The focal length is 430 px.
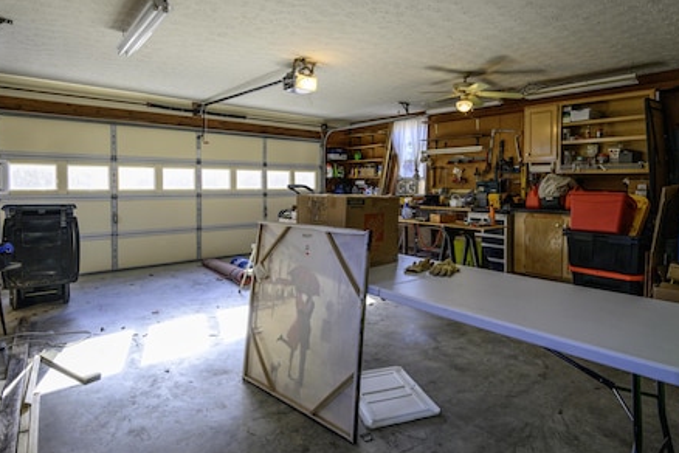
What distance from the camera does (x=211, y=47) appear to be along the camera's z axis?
15.1 ft

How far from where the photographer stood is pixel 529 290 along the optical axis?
209cm

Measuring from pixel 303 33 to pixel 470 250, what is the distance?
3.65 metres

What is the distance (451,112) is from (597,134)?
245cm

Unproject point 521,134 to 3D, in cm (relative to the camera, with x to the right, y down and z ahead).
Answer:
(286, -143, 654)

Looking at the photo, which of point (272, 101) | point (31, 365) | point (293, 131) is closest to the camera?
point (31, 365)

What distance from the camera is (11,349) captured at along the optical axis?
3695 mm

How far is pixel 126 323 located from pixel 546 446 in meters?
3.96

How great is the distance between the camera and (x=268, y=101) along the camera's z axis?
7.48 m

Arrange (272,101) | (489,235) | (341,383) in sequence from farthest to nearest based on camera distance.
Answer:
(272,101) → (489,235) → (341,383)

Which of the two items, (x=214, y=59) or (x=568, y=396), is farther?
(x=214, y=59)

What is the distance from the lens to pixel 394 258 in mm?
2910

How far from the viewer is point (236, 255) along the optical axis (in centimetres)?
840

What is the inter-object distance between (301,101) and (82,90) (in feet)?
10.4

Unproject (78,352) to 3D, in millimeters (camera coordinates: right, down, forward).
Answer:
(-2105, 1036, 3670)

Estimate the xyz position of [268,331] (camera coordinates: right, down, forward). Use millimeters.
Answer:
(-459, 704, 2907)

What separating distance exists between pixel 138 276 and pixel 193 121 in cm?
283

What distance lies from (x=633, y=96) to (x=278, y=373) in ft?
18.2

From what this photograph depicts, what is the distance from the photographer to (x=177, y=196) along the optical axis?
7720 mm

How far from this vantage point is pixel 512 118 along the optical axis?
6.69 metres

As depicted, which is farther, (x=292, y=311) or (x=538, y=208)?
(x=538, y=208)

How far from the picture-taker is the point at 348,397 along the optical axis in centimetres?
229

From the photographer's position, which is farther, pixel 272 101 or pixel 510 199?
pixel 272 101
